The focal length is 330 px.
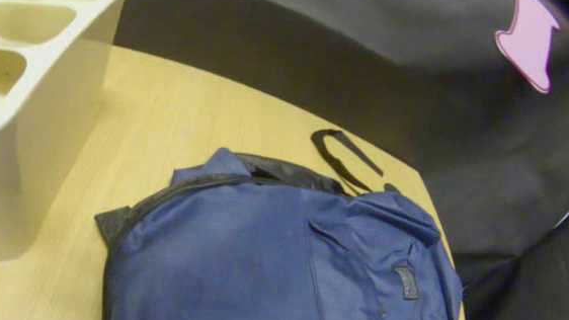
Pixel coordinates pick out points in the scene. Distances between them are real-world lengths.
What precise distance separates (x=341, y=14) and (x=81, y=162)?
0.44 metres

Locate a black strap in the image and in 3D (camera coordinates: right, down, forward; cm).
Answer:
(321, 146), at (6.1, -2.6, 52.5)

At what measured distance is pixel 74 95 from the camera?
0.633ft

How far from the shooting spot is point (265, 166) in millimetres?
338

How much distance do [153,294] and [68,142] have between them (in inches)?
6.12

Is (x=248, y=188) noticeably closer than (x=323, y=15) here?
Yes

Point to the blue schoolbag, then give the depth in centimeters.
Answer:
(278,302), 22.7 centimeters

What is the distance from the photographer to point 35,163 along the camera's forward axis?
15.3cm

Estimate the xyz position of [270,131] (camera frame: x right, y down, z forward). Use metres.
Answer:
(-0.018, -0.048, 0.488)

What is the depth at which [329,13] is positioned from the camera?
464 millimetres

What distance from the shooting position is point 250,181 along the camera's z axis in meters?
0.30

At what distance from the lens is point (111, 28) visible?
234 millimetres

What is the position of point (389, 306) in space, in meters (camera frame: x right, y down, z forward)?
(0.126, 0.158, 0.305)

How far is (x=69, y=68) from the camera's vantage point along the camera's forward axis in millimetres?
160

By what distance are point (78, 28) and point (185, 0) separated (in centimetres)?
33.9

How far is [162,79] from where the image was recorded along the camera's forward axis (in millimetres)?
462

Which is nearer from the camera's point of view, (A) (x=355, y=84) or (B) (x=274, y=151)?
(B) (x=274, y=151)

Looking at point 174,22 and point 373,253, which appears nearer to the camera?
point 373,253

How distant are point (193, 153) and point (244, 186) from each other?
109 mm
